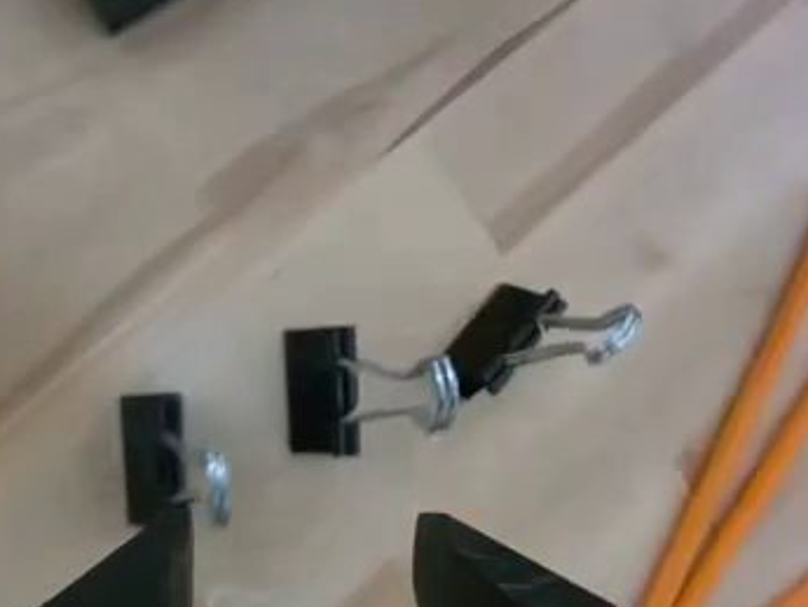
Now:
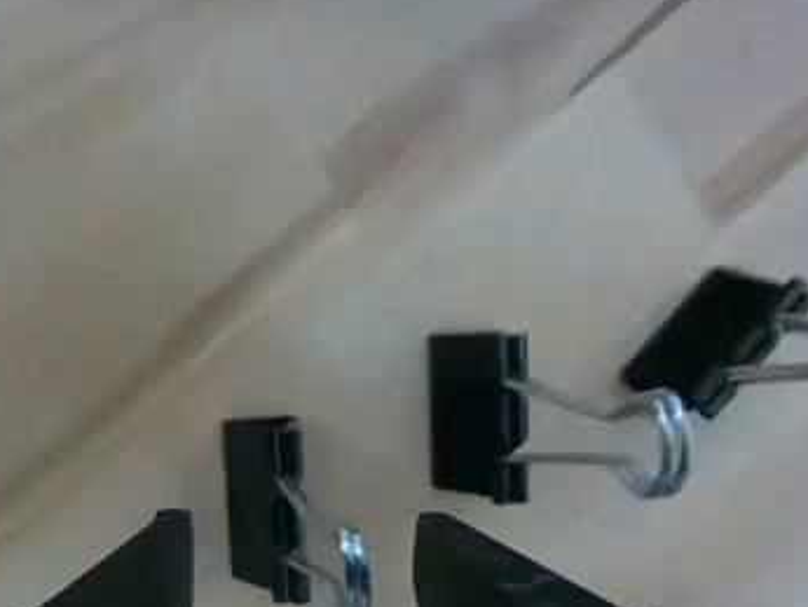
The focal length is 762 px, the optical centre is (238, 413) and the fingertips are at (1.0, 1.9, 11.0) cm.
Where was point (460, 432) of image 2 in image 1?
[308, 404]
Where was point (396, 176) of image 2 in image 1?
[258, 206]
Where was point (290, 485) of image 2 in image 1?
[173, 441]
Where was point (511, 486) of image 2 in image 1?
[346, 442]
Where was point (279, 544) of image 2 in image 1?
[165, 490]
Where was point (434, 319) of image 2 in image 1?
[288, 318]
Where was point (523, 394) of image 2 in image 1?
[352, 370]
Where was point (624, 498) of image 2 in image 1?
[420, 438]
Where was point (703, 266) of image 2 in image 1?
[492, 282]
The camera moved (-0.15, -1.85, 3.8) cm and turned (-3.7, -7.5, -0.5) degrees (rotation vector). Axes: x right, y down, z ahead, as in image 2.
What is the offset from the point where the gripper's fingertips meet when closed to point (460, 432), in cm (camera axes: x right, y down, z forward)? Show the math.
Match in image 1: (308, 404)
Lens distortion: small
Corrected for the turn = (308, 404) rotated by (3.7, 7.5, 0.5) degrees = (411, 355)
Shift in y = 355 - 432 = -77 px
Pixels from centre = 355 - 413 = -58 px
Depth = (focal length × move down - pixels from centre × move ahead) / shift = (762 × (-1.85) - (-58) × 3.8) / (-77) = (-1409.7 - (-220.4)) / (-77) = -1189.3 / (-77) = 15.4 cm
Right of the camera = (x - centre x) × depth / focal length = (460 - 238) × 15.4 / 762 = 4.5 cm
Down from the camera = (y - centre y) × depth / focal length = (432 - 413) × 15.4 / 762 = 0.4 cm
From the fingertips = (right, down, depth) - fingertips = (4.5, 0.4, 15.4) - (1.0, 1.9, 11.0) = (3.5, -1.5, 4.4) cm
Between the fingers? no
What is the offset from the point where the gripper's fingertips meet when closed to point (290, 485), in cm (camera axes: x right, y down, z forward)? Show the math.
Match in image 1: (173, 441)
Lens distortion: small
Corrected for the turn = (173, 441) rotated by (3.7, 7.5, 0.5) degrees = (273, 392)
Shift in y = 392 - 485 = -93 px
Pixels from centre = 392 - 413 = -21 px
Depth = (focal length × move down - pixels from centre × move ahead) / shift = (762 × (-1.85) - (-21) × 3.8) / (-93) = (-1409.7 - (-79.8)) / (-93) = -1329.9 / (-93) = 14.3 cm
Right of the camera = (x - centre x) × depth / focal length = (290 - 238) × 14.3 / 762 = 1.0 cm
Down from the camera = (y - centre y) × depth / focal length = (485 - 413) × 14.3 / 762 = 1.4 cm
From the fingertips = (right, down, depth) - fingertips = (1.0, 1.4, 14.3) - (1.0, 1.9, 11.0) = (0.0, -0.5, 3.3) cm
Between the fingers? no
